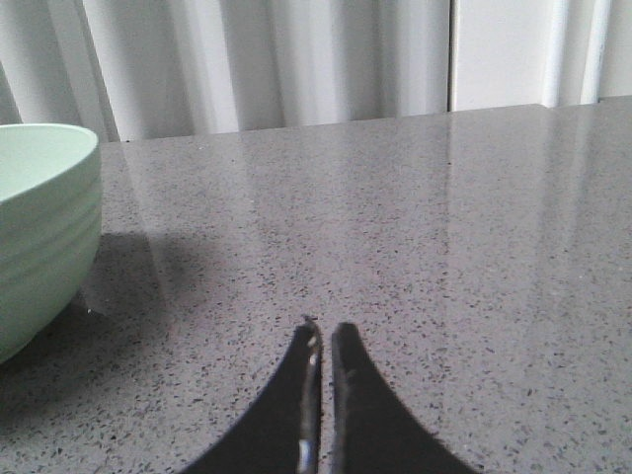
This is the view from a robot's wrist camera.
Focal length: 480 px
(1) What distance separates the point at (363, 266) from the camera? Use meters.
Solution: Approximately 0.311 m
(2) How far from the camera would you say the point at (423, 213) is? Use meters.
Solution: Approximately 0.373 m
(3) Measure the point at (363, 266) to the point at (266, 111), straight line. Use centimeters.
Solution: Approximately 41.3 cm
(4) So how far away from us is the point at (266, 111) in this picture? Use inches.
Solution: Approximately 26.2 in
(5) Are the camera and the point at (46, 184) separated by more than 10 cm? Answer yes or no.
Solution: Yes
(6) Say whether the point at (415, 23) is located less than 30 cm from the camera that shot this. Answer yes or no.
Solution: No
